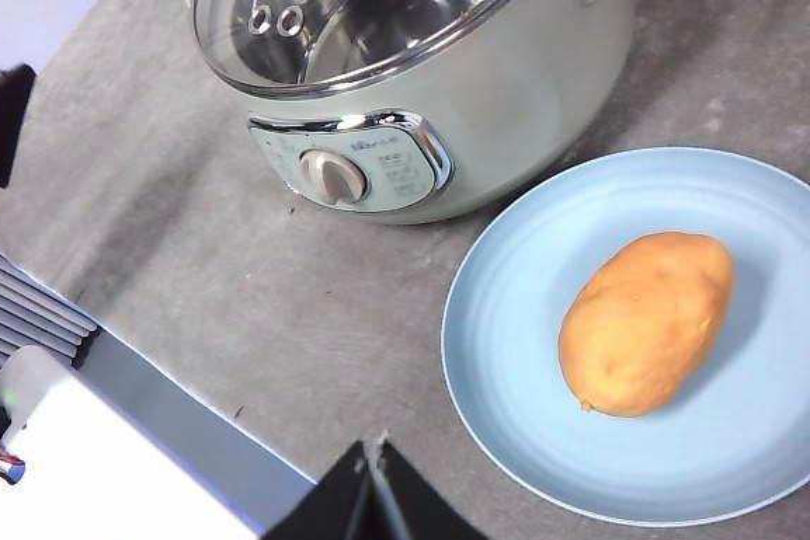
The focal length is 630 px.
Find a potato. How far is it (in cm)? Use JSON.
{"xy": [647, 321], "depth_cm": 27.3}
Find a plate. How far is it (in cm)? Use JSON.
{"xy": [501, 379], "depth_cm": 34.8}
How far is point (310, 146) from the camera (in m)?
0.338
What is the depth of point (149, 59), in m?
0.659
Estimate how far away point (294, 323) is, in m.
0.435
